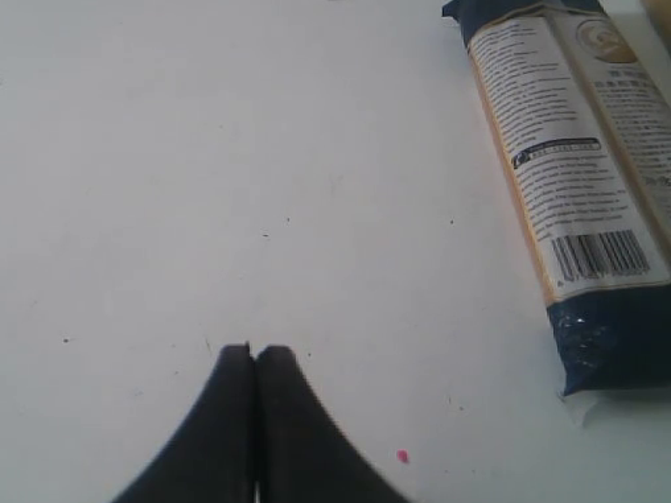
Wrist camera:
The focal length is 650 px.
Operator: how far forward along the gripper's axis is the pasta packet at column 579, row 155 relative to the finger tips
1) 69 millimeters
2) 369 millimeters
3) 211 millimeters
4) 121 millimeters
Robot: 3
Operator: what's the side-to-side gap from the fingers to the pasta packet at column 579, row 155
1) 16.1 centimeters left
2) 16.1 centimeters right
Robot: 2
